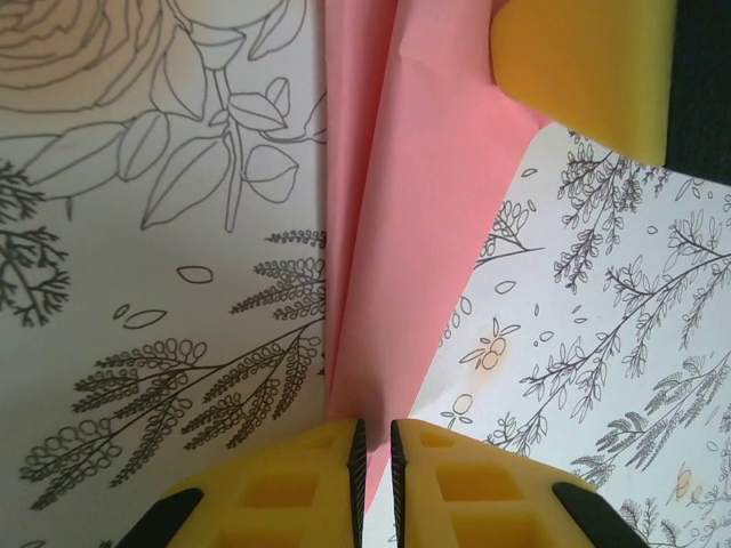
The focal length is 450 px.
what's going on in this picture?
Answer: a yellow and black gripper is over a folded pink strip of paper or fabric lying on a white surface with a botanical line-drawing pattern, with another yellow and black object at the upper right.
I'm wondering how far the surface at x=472, y=465 is from the sheet at x=411, y=228. Tell me briefly.
Answer: ~44 mm
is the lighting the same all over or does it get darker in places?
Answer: uneven, darker toward the lower left
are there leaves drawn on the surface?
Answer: yes, lots of them
